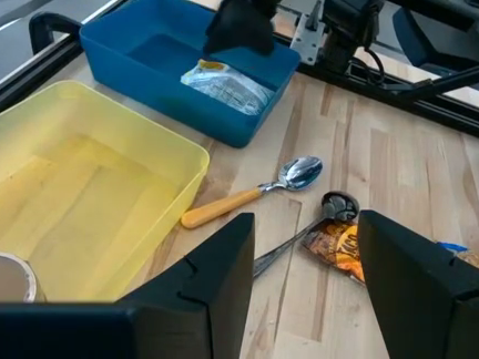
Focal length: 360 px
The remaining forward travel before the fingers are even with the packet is 37.7 cm.
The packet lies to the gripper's left.
